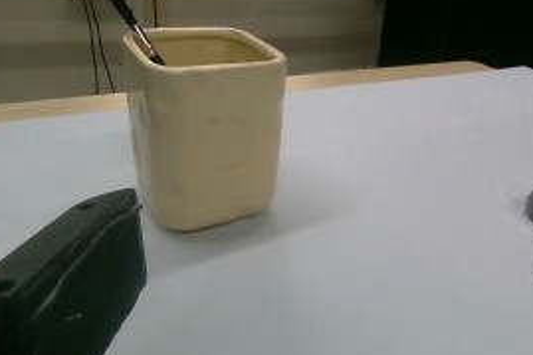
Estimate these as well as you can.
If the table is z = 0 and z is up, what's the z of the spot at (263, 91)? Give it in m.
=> ~0.093 metres
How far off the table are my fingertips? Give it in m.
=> ~0.117 metres
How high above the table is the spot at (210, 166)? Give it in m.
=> ~0.051 metres
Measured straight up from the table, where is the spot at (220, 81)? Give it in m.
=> ~0.101 metres
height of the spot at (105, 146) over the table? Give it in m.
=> ~0.000 metres
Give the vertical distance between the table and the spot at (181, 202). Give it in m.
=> ~0.029 metres
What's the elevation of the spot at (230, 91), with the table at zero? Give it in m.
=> ~0.095 metres
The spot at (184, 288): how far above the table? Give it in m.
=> ~0.000 metres
